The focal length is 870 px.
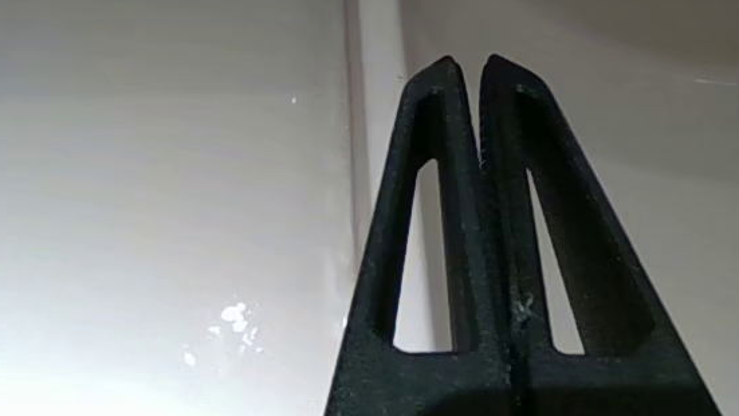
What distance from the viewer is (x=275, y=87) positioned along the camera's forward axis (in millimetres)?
391

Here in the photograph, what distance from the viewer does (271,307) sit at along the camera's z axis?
321 mm

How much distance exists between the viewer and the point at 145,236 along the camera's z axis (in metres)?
0.341

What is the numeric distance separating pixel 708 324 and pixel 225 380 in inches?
8.33

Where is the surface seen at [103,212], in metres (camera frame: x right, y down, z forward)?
(-0.105, 0.001, 0.349)

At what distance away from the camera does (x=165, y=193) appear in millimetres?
354

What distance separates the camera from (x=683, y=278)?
0.396 m

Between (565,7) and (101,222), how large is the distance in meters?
0.262

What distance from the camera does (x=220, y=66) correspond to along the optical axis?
1.314 feet

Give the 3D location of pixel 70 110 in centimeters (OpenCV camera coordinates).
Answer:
(-13.2, -4.3, 38.4)

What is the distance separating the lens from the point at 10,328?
318 millimetres

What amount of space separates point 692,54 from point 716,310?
15.7 centimetres

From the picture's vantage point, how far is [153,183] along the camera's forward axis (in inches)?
14.11

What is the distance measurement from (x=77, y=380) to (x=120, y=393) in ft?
0.055

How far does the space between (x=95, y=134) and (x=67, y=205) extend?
0.039 metres

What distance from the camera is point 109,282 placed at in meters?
0.328

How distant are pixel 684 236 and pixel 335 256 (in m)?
0.179

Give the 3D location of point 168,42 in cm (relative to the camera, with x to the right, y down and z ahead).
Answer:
(-9.6, -7.9, 41.1)
